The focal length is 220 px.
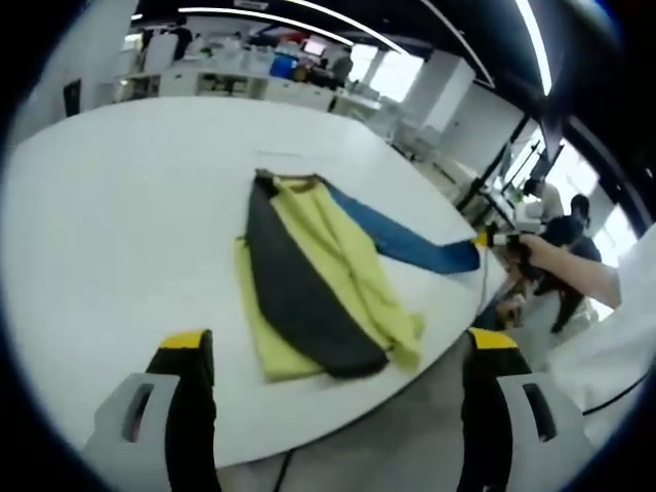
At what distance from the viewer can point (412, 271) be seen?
414 mm

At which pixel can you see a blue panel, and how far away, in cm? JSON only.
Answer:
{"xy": [410, 244], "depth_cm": 46.0}

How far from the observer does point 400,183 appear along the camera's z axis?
714 mm

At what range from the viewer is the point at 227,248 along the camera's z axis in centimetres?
28.5

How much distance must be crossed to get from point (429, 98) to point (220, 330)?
462.4cm

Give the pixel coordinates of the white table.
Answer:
(113,215)

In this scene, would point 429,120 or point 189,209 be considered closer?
point 189,209

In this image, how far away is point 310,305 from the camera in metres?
0.271

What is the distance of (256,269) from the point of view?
0.889 ft

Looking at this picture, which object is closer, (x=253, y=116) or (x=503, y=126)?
(x=253, y=116)

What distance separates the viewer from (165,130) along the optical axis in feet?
1.387

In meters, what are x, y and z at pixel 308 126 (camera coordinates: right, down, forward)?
(-0.116, -0.460, 0.787)

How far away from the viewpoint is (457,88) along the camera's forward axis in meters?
3.028

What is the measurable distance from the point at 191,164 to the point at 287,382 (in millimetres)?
448

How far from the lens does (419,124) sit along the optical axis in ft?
11.823

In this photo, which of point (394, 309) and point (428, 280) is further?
point (428, 280)

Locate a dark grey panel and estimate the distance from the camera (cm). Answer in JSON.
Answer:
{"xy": [292, 287], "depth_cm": 27.8}

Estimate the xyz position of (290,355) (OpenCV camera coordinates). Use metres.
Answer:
(-0.052, 0.127, 0.215)

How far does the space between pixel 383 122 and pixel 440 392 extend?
102.73 inches

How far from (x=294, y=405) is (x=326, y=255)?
0.748 feet
